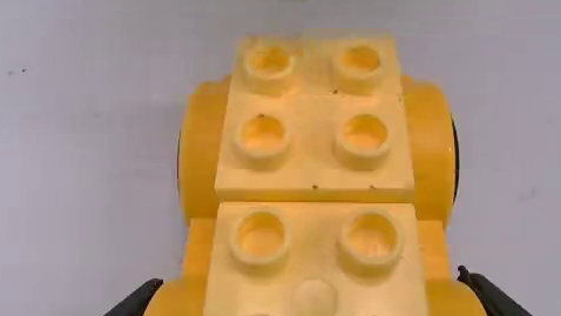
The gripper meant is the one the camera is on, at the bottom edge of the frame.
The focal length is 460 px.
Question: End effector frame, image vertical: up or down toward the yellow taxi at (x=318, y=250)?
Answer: Up

